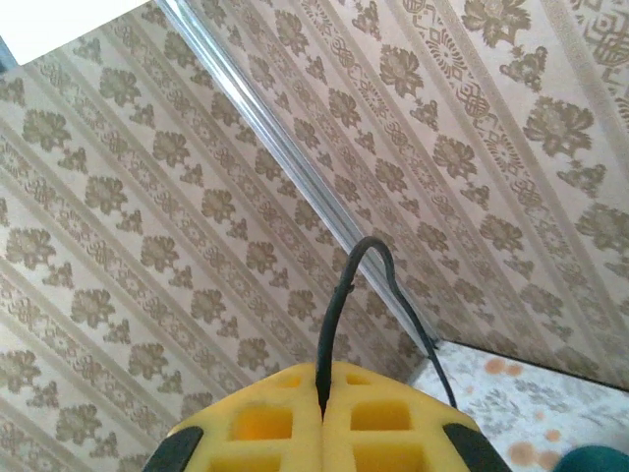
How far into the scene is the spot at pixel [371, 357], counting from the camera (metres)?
0.889
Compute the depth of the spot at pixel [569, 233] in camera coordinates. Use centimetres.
46.5
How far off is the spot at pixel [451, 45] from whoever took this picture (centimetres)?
40.9
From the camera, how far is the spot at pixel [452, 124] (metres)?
0.480
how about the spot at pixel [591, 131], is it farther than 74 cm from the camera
no
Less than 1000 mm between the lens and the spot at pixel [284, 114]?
yes
